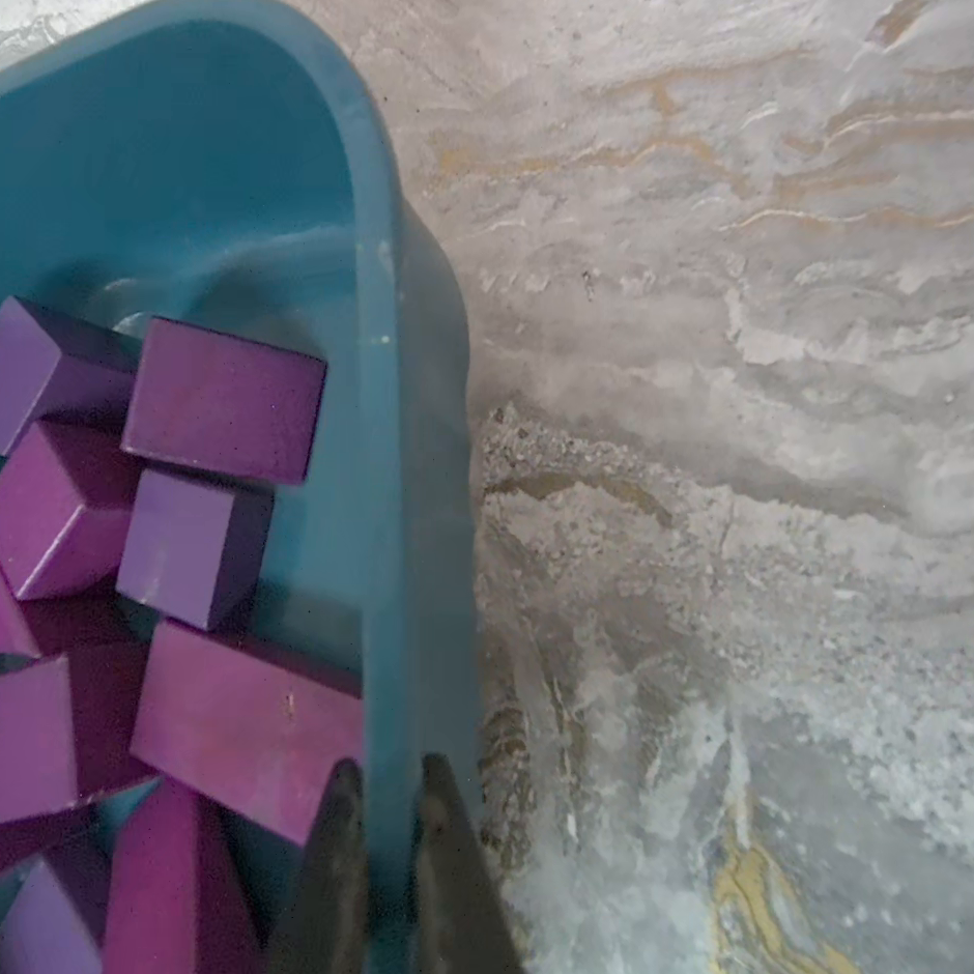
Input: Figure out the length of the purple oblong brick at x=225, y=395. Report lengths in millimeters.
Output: Around 42 millimeters.
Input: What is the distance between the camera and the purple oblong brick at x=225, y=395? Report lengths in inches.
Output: Around 6.5 inches.
